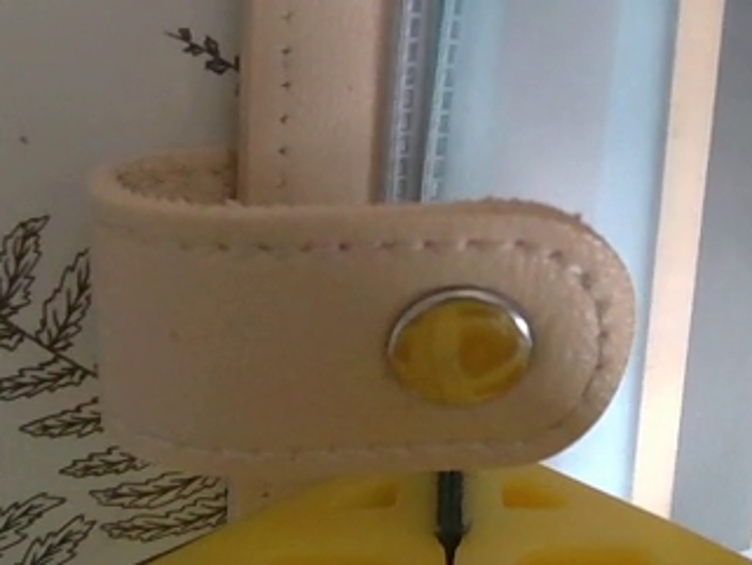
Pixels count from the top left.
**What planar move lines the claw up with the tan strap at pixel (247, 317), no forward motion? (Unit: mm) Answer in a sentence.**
To point right at the tan strap at pixel (247, 317), I need to shift 14 mm left and 36 mm up.

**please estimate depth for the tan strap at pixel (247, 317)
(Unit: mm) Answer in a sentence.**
The camera is separated from the tan strap at pixel (247, 317) by 61 mm.

